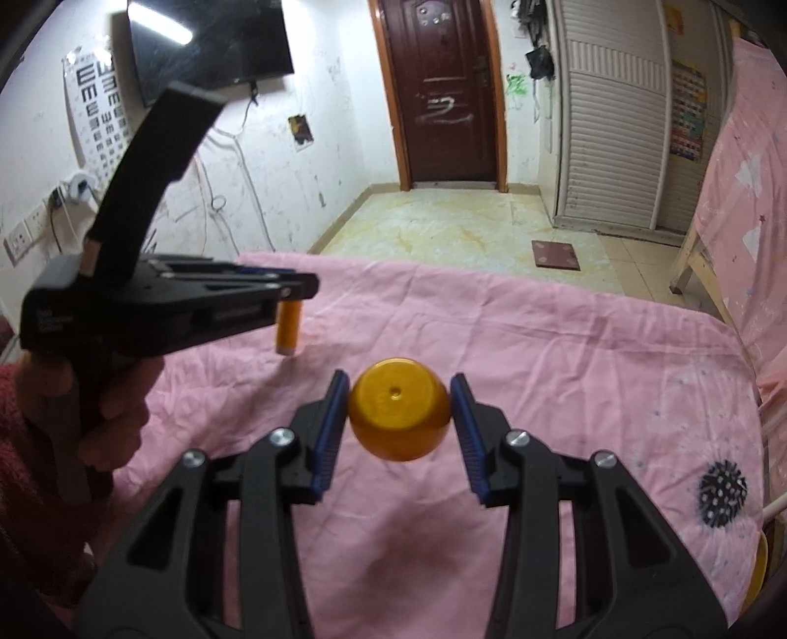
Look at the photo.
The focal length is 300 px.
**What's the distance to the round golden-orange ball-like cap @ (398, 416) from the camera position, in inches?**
The camera is 4.1 in from the round golden-orange ball-like cap @ (398, 416).

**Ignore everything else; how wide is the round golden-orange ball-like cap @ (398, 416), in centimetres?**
It's about 3.8 cm across.

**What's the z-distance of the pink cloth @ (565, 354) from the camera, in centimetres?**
18.1 cm or so.

